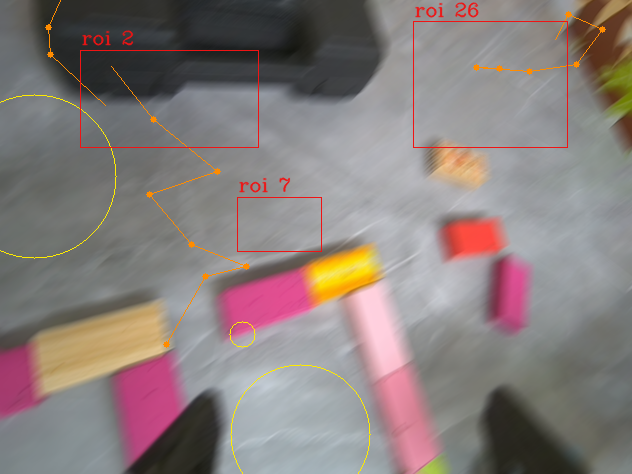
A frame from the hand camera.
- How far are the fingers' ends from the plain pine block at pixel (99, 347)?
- 0.169 meters
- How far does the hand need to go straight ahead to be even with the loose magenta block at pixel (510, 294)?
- 0.204 meters
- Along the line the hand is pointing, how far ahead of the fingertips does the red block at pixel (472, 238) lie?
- 0.228 meters
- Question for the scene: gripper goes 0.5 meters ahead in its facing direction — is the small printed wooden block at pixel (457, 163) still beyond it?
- no
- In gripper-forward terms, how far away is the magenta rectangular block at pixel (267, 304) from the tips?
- 0.124 meters
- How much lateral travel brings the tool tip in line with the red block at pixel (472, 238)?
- right 0.114 meters
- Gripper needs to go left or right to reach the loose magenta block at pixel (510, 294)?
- right
